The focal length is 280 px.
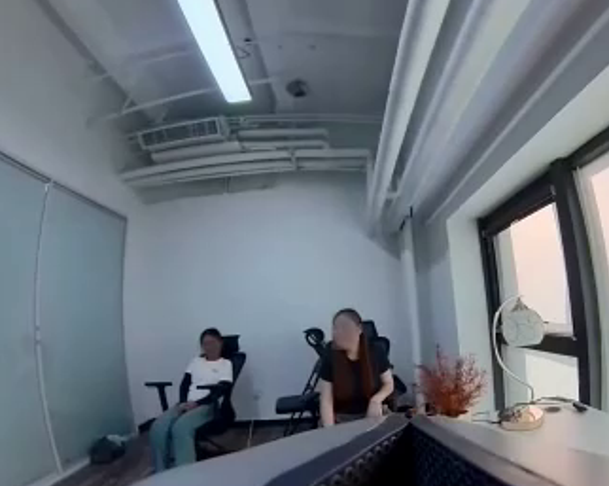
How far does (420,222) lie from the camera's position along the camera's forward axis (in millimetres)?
2593

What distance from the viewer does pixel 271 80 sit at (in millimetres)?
2432

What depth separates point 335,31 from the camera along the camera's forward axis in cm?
202.8

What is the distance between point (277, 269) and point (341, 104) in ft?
5.996

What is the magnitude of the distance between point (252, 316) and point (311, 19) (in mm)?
2690

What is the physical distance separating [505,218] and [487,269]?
1.450 ft

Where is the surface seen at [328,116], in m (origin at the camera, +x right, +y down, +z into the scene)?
(0.187, -1.274, 2.824)

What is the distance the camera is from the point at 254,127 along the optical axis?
2.999 m

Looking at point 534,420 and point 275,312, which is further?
point 275,312

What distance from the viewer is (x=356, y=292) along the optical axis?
2939mm

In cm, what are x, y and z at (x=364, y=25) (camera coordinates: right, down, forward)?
(33.9, -168.5, 193.4)

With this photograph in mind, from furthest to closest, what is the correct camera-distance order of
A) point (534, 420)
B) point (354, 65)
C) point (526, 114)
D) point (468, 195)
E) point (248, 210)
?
point (248, 210)
point (354, 65)
point (468, 195)
point (526, 114)
point (534, 420)

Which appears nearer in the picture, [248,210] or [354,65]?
[354,65]

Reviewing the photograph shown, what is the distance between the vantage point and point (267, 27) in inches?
78.58

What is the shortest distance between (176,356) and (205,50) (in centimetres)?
275.9

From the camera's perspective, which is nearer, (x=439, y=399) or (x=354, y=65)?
(x=439, y=399)

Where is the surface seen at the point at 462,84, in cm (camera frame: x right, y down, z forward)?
(55.0, -62.8, 90.5)

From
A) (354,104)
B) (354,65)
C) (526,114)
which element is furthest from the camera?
(354,104)

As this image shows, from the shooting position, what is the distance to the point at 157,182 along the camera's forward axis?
125.89 inches

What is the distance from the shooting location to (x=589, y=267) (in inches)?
31.92

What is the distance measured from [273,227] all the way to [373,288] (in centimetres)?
126.3

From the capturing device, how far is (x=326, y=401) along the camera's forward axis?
5.025ft

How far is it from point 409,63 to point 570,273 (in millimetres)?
1118
